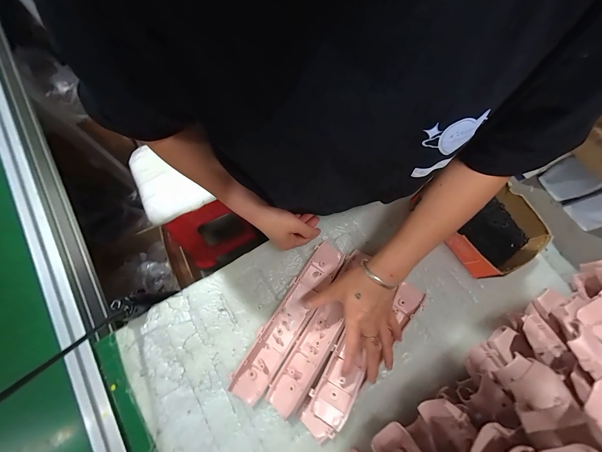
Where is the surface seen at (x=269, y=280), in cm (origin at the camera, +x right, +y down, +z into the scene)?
(-5.5, 9.6, 45.4)

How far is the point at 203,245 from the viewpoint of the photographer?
1110mm

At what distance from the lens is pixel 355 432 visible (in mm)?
393

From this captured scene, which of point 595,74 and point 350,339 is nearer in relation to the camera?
point 595,74

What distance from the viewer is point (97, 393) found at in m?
0.40

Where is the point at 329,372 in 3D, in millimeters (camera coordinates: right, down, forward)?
(44, 223, 393)

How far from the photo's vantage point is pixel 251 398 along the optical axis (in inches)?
15.41

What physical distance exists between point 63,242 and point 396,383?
0.64 m

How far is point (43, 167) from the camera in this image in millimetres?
542

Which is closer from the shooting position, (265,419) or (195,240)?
(265,419)

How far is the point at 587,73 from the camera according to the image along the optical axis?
18.6cm

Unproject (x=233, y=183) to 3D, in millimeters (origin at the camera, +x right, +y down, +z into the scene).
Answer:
(-96, -60, 367)

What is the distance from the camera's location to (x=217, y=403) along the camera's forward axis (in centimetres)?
39.6

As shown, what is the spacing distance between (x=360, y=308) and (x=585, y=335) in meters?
0.23

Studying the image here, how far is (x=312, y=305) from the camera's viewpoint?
1.226ft

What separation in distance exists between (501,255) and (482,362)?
206 mm

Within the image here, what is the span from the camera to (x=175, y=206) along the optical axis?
0.77 meters

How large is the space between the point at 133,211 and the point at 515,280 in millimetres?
1338

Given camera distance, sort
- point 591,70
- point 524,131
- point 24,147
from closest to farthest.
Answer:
point 591,70 < point 524,131 < point 24,147

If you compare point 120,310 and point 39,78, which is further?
point 39,78

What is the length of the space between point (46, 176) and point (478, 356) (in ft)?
2.82

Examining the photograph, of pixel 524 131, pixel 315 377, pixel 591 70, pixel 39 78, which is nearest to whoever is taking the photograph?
pixel 591 70

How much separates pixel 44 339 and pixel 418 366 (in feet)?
3.18
